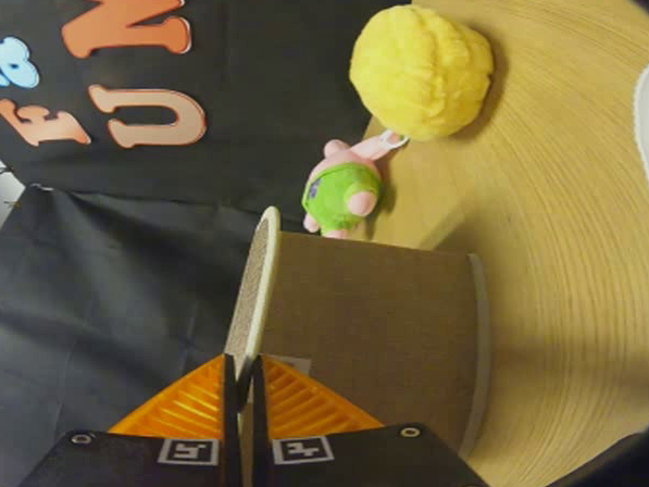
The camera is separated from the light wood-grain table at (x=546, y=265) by 17.5 centimeters.
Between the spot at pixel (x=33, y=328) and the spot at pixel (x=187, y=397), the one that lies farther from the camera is the spot at pixel (x=33, y=328).
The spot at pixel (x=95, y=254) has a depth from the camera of 97.4 centimeters.
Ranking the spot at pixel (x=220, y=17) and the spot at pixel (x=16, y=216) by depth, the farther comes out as the spot at pixel (x=16, y=216).
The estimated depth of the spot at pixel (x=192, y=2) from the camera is 50.5 centimeters.
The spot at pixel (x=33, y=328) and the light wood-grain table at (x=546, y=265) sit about 119.4 centimeters from each other.
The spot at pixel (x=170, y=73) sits 66.3 centimeters from the camera.
